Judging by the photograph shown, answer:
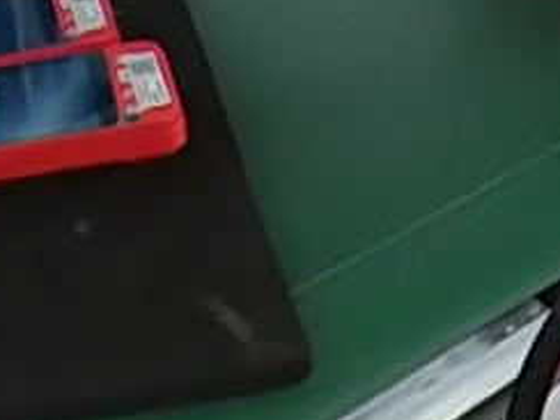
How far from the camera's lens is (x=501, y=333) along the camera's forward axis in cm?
44.3

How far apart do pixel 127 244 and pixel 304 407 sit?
0.299ft

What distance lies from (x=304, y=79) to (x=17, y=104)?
186 mm

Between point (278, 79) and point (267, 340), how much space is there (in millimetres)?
258

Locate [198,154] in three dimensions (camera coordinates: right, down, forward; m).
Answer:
(-0.031, -0.021, 0.493)

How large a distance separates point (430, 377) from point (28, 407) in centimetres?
13.1

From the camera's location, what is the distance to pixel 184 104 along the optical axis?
0.514 m

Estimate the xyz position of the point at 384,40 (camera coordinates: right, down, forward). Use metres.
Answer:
(0.053, -0.085, 0.647)

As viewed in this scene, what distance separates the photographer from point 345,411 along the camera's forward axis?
419mm

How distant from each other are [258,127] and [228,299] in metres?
0.224

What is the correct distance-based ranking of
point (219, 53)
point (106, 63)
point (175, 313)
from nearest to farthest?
point (175, 313)
point (106, 63)
point (219, 53)

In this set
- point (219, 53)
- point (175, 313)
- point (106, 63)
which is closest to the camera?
point (175, 313)

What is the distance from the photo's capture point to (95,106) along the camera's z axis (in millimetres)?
501

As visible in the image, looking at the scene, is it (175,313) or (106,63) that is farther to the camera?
(106,63)

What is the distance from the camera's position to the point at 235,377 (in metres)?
0.416

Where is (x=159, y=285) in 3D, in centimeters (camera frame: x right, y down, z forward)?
(-4.2, 2.6, 44.5)

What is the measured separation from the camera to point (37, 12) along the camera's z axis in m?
0.561

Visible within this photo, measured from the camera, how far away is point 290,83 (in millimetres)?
652

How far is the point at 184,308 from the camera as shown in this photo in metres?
0.435

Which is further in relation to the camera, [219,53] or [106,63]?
[219,53]

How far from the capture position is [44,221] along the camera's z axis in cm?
47.2

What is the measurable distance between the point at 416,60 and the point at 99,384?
11.23 inches
